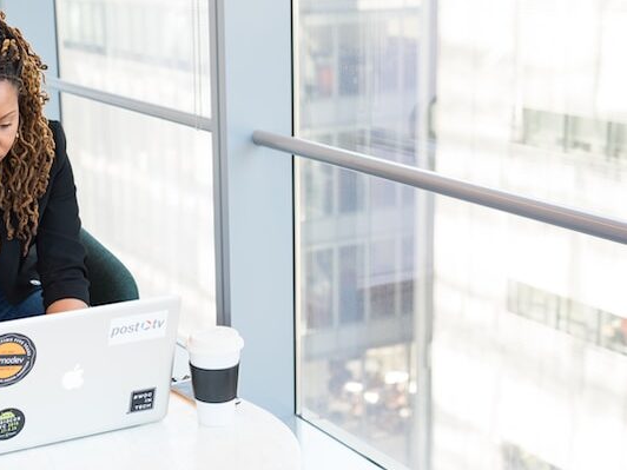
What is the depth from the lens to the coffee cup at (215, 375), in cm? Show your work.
Edge pixels: (215, 326), (215, 426)
Actual span parallel to the image plane ≈ 14.8 cm
Span in the image = 426 - 326 = 100 px
Focal length ≈ 1100 px
Depth = focal length * actual span / span in the image = 1100 * 14.8 / 100 = 162.8 cm
